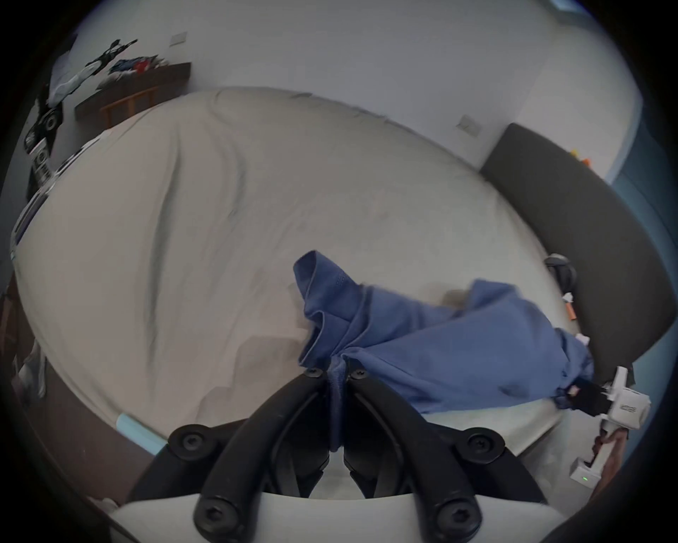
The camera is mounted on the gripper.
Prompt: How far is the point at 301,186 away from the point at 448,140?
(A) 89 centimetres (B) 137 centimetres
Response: B

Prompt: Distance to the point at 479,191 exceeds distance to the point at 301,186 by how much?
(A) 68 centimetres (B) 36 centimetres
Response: B

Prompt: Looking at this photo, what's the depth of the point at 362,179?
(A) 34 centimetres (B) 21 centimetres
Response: A

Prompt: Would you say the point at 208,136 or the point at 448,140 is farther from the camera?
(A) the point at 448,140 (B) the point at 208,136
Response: A

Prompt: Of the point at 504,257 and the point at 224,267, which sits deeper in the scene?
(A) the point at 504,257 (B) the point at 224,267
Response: A

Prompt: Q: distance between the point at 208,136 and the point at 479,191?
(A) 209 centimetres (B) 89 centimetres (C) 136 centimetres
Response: B

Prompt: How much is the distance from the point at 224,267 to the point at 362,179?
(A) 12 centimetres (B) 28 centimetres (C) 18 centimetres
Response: B

